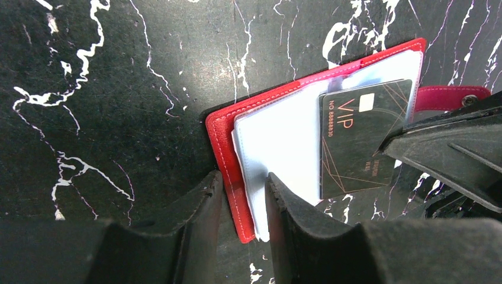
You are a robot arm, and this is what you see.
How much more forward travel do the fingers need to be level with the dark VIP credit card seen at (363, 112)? Something like 3.3 centimetres.
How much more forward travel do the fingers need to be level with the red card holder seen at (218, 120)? Something like 1.2 centimetres.
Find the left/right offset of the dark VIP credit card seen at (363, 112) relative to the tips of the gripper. 7.4 centimetres to the right, more or less.
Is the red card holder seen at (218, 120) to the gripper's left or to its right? left
